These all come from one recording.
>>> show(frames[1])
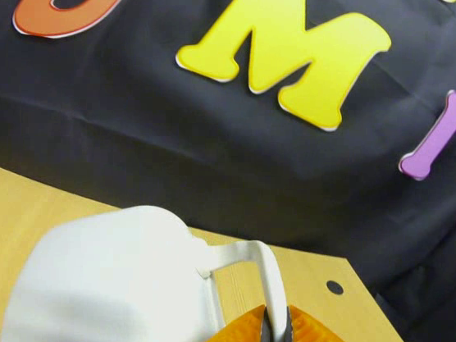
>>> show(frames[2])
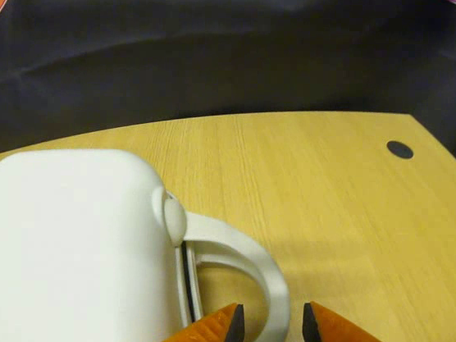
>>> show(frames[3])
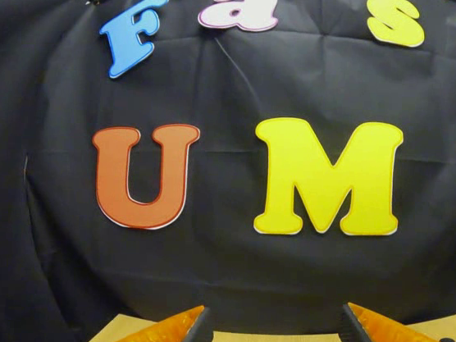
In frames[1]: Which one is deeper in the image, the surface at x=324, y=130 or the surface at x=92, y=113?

Comparing how far the surface at x=92, y=113 and the surface at x=324, y=130 are from the camera, the farther is the surface at x=324, y=130.

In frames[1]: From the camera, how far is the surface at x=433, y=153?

The range from the camera to the surface at x=433, y=153 is 549 mm.

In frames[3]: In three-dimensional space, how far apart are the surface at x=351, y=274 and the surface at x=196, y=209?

Taking depth into account, the surface at x=351, y=274 and the surface at x=196, y=209 are 385 mm apart.

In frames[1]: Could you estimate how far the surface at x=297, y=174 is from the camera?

The range from the camera to the surface at x=297, y=174 is 540 mm.

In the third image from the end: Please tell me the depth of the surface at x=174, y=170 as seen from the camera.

The surface at x=174, y=170 lies at roughly 499 mm from the camera.

